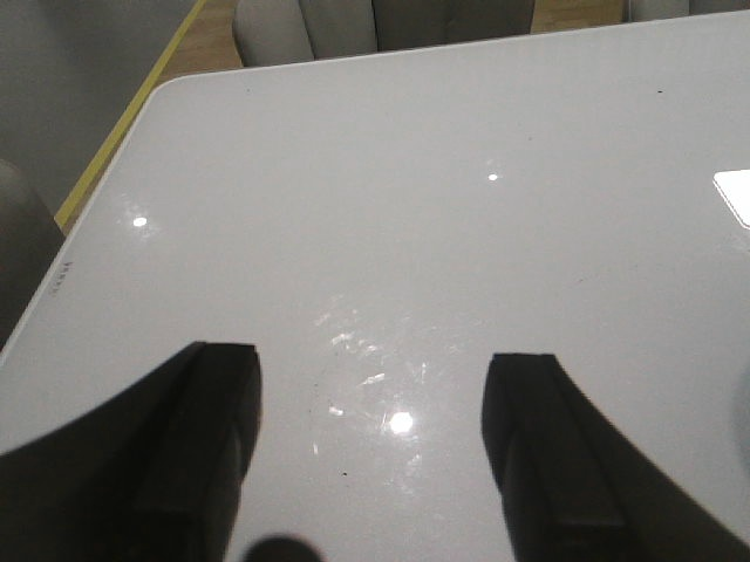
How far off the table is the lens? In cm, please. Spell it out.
Thirty-five centimetres.
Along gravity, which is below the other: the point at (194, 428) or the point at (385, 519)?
The point at (385, 519).
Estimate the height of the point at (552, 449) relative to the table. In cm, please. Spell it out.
Twenty-seven centimetres.
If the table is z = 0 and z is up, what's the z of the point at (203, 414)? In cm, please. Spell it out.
Twenty-seven centimetres.
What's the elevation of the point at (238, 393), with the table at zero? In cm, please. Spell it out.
Twenty-seven centimetres.
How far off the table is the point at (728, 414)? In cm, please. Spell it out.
Zero centimetres.
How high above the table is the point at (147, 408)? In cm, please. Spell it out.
Twenty-eight centimetres.
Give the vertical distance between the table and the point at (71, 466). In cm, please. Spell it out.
Twenty-eight centimetres.
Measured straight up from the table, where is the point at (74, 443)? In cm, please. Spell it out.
Twenty-eight centimetres.
